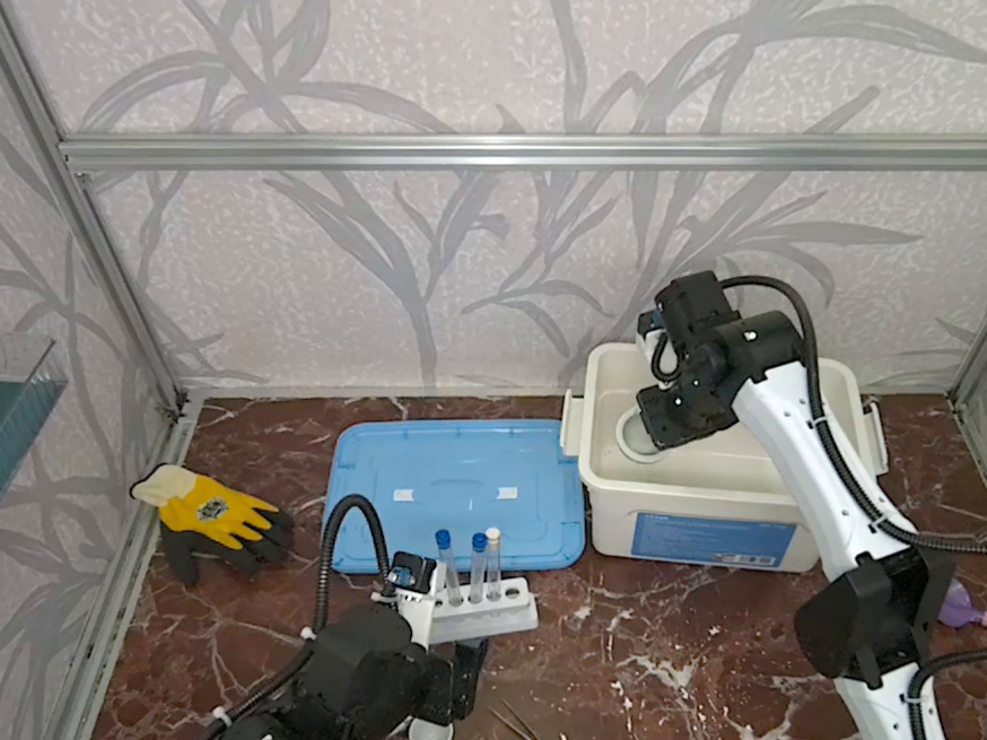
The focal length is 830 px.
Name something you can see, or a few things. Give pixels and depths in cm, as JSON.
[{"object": "thin metal tweezers", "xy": [527, 733], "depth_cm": 90.3}, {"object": "yellow black work glove", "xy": [202, 522], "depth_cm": 106.5}]
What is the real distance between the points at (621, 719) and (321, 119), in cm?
76.8
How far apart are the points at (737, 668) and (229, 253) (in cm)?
83.4
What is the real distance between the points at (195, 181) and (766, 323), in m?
0.72
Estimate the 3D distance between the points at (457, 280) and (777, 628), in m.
0.62
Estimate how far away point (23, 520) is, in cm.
94.4
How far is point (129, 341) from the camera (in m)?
1.16
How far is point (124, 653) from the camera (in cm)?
98.3
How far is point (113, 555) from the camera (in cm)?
112.9
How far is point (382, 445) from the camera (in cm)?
119.4
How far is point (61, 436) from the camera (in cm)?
102.1
